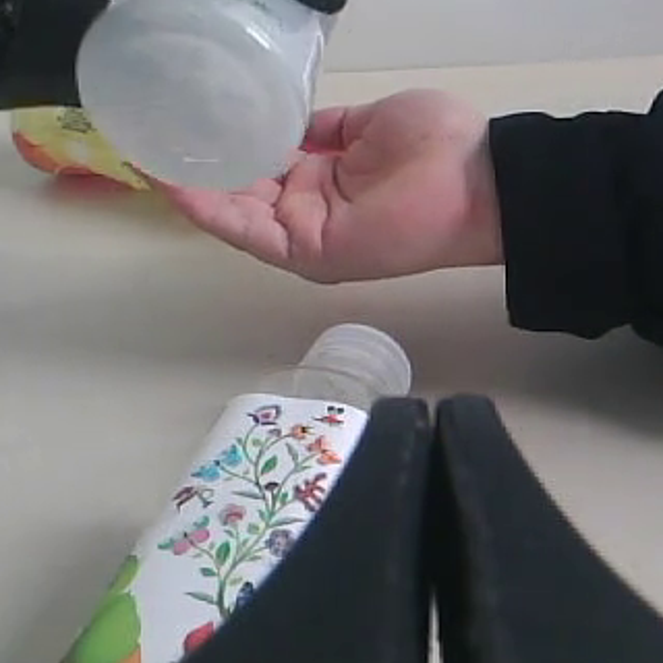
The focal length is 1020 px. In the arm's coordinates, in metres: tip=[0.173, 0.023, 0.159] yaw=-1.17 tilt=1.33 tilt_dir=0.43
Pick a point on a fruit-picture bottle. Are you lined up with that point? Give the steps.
Fruit-picture bottle: at (237, 529)
Where the gripper would land if lowered straight down: below the image
Offset right in the image ≈ -0.060 m
Offset up in the image ≈ 0.099 m
Image right, in the arm's axes = (cos(yaw), sin(yaw)) = (cos(-1.17), sin(-1.17)) = (0.390, -0.921)
Image up, in the arm's axes = (-sin(yaw), cos(yaw)) = (0.921, 0.390)
Move = offset right × image right + offset up × image up = -0.060 × (0.390, -0.921) + 0.099 × (0.921, 0.390) = (0.068, 0.094) m
Goal = tip + move = (0.173, 0.023) + (0.068, 0.094) = (0.241, 0.117) m
Length of the move = √(0.068² + 0.094²) = 0.116 m
Lined up (within 0.02 m)? 0.116 ≥ 0.02, so no
